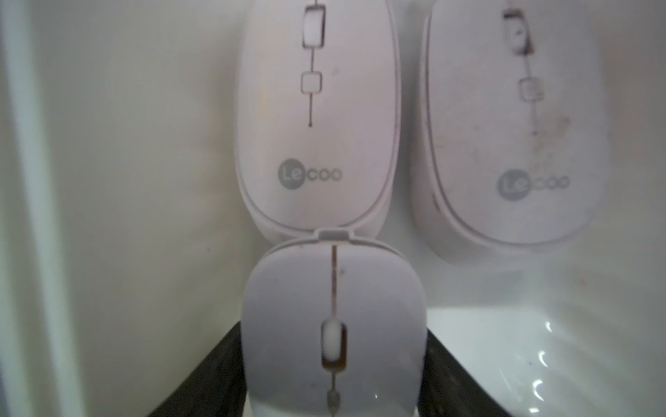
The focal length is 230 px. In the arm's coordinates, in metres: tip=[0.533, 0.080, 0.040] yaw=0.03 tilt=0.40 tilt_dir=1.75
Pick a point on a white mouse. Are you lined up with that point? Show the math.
White mouse: pixel (333, 325)
Going straight down, the gripper lands at: (331, 338)
Gap right in the image ≈ 0.003 m
Gap up in the image ≈ 0.021 m
Image right, in the arm's axes = (cos(yaw), sin(yaw)) = (cos(0.03), sin(0.03)) = (1.000, 0.030)
Image up, in the arm's axes = (-sin(yaw), cos(yaw)) = (-0.030, 1.000)
Move = gap right * image right + gap up * image up = 0.003 * (1.000, 0.030) + 0.021 * (-0.030, 1.000) = (0.002, 0.021) m
Target = tip + move = (0.533, 0.080) + (0.002, 0.021) = (0.535, 0.101) m
Length of the move = sqrt(0.002^2 + 0.021^2) = 0.021 m
Lined up (within 0.02 m)? 0.021 >= 0.02, so no
